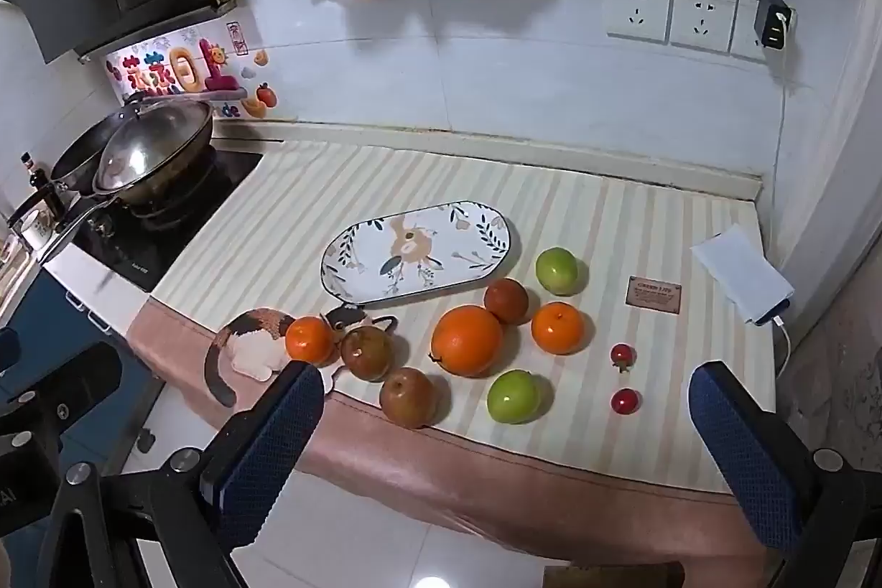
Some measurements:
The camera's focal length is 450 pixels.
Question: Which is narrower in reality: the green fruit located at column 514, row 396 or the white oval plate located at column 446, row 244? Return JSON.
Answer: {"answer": "green fruit"}

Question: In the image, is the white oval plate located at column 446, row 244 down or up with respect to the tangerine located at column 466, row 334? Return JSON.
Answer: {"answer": "up"}

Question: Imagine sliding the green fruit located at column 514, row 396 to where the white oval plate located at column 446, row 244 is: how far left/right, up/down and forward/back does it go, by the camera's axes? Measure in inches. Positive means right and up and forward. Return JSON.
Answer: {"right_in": -3.8, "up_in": 6.2, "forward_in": 8.2}

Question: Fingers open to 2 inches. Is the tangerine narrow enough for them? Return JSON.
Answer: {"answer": false}

